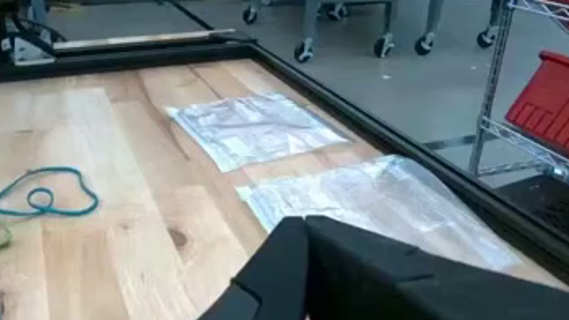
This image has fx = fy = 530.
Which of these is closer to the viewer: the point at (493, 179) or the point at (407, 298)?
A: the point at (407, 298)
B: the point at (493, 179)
A
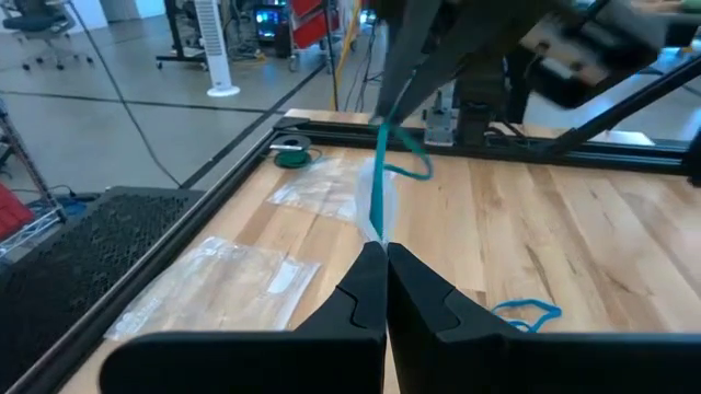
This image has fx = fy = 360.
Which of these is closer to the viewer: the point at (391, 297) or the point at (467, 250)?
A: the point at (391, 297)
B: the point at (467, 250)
A
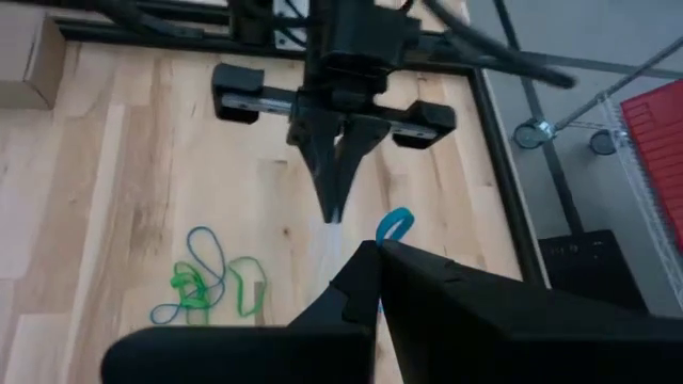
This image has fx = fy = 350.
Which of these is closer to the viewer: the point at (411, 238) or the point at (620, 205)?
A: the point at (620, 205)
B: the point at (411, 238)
B
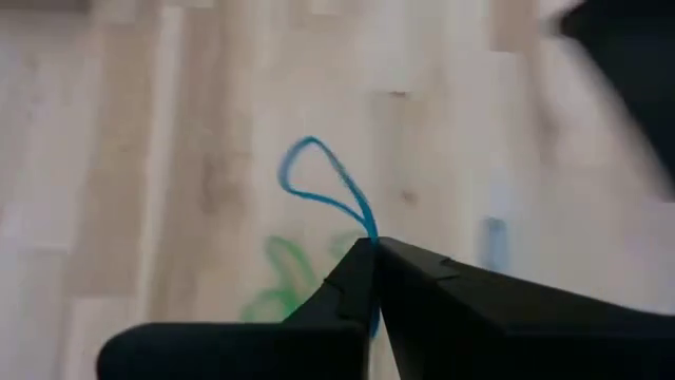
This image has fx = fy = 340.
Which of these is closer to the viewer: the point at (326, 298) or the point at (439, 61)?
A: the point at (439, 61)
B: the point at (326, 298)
B
